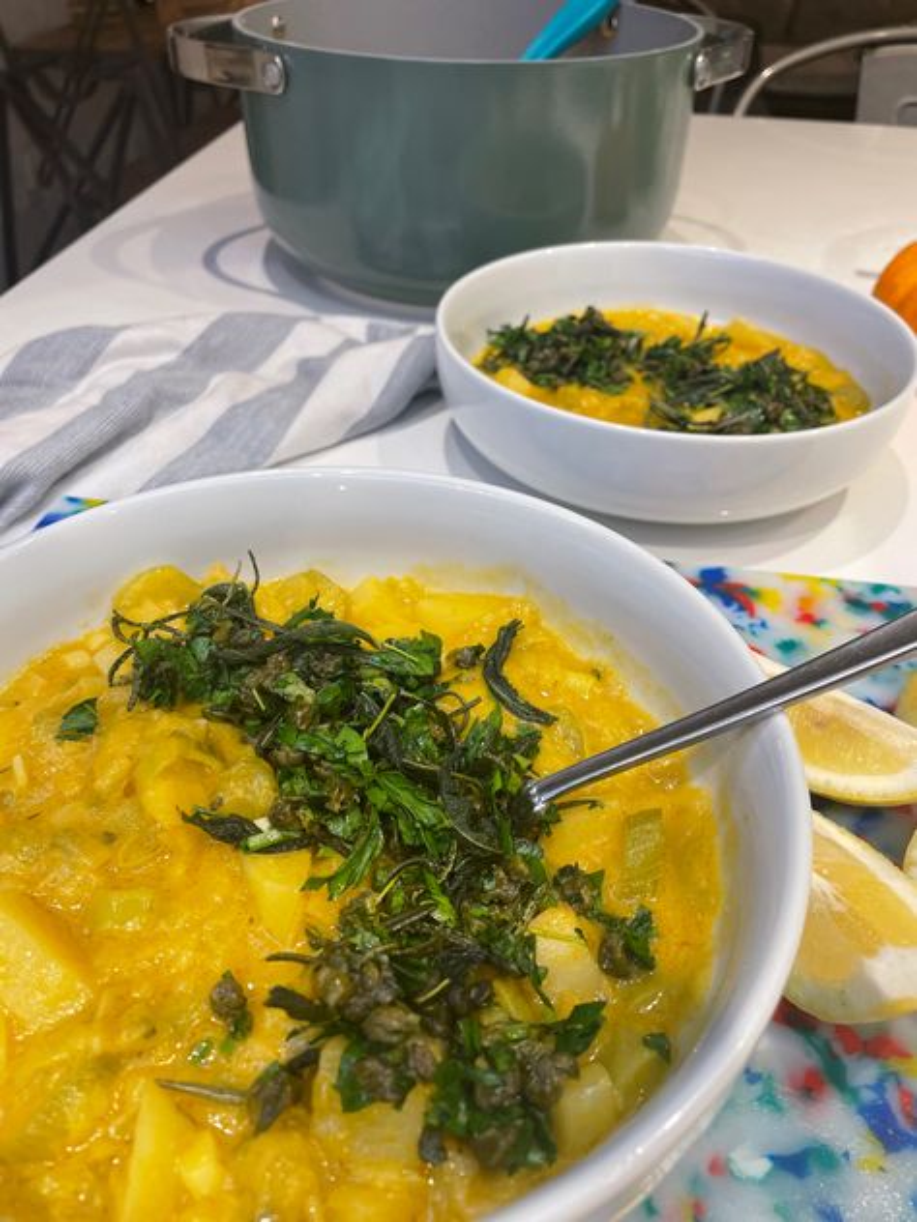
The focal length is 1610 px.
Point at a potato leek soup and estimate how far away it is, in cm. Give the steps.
Position in the image: (670, 372)
Opposite edges: (484, 349), (867, 399)
Size in the image = √((867 − 484)² + (399 − 349)²) = 386 px
True size ≈ 14.6 cm
Distance = focal length × true size ÷ size in the image = 1610 × 14.6 ÷ 386 = 60.9 cm
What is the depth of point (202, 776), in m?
0.426
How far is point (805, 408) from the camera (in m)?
0.580
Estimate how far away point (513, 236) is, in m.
0.660
